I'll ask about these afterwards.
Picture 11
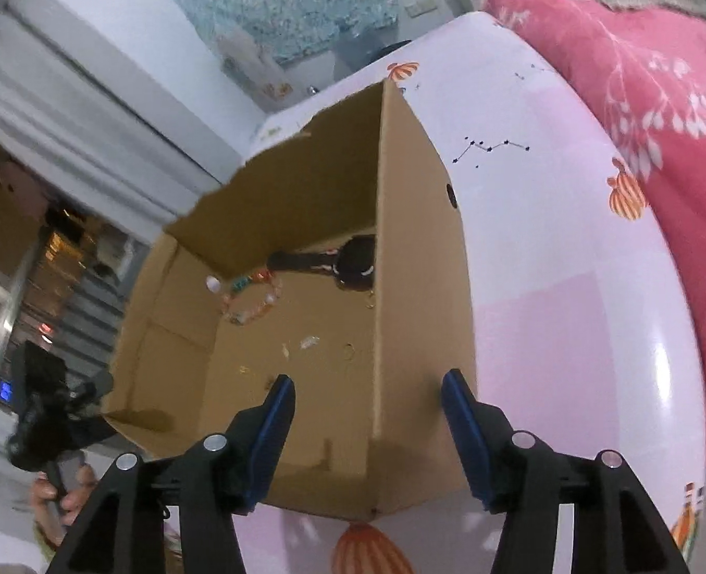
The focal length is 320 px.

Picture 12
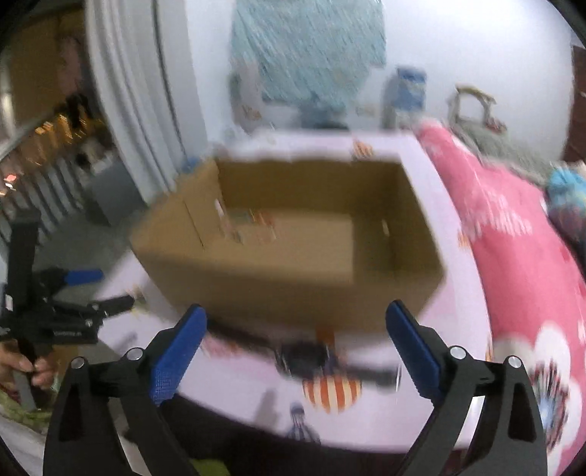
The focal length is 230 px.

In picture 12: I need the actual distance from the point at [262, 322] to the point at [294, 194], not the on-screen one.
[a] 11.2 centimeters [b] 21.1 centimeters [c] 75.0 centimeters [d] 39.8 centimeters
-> b
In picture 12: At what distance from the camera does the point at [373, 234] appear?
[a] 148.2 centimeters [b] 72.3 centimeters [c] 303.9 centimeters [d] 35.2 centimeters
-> d
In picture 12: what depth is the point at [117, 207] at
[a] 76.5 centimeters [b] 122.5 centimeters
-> b
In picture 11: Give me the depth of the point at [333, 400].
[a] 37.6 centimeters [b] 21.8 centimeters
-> b
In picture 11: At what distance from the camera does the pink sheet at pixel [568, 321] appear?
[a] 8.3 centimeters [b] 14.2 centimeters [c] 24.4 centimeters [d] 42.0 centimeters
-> b
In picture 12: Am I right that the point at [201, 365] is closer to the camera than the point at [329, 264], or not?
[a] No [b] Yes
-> b
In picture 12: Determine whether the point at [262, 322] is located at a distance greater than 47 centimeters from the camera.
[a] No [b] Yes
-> a
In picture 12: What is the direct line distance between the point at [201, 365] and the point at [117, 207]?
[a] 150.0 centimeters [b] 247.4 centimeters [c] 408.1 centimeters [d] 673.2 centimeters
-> a
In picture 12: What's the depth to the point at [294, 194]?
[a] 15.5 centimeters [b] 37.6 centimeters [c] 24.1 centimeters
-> b
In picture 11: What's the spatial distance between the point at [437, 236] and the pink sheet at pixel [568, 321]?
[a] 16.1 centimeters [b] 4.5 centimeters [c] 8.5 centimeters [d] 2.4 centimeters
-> c
